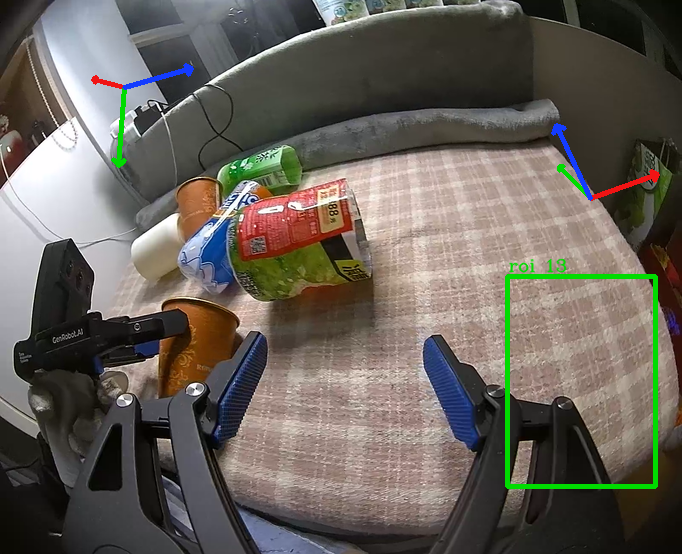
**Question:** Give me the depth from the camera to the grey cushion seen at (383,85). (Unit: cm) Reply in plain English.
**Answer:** It's 29.7 cm away.

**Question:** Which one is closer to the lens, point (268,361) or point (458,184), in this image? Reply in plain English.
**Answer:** Point (268,361) sits closer.

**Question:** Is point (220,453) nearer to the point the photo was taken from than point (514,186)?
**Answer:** yes

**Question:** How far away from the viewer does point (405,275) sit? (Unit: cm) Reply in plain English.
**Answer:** It's about 20.5 cm away.

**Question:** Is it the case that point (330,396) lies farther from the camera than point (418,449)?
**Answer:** yes

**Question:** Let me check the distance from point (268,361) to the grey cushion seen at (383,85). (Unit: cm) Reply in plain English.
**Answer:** Roughly 36.3 cm.

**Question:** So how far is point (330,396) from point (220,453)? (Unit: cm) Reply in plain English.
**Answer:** Approximately 10.7 cm.

